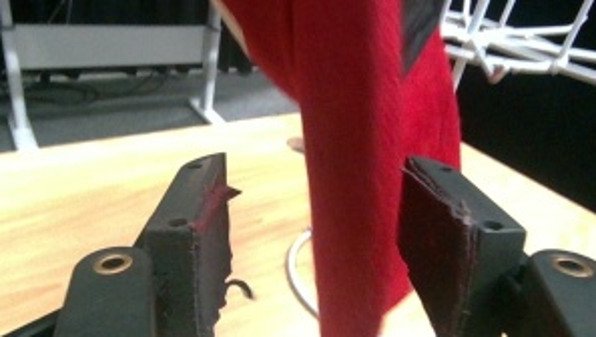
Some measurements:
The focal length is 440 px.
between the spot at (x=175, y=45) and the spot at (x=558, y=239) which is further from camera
the spot at (x=175, y=45)
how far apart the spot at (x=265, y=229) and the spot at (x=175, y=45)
151.0 cm
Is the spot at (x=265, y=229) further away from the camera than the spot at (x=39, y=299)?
yes
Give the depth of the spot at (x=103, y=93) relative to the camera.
199.1 cm
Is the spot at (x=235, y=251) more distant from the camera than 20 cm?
yes
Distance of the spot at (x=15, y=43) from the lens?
137.1 cm
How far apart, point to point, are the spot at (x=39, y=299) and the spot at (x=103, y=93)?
191.5 cm
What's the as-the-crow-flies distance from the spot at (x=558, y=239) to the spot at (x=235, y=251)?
35.5 cm
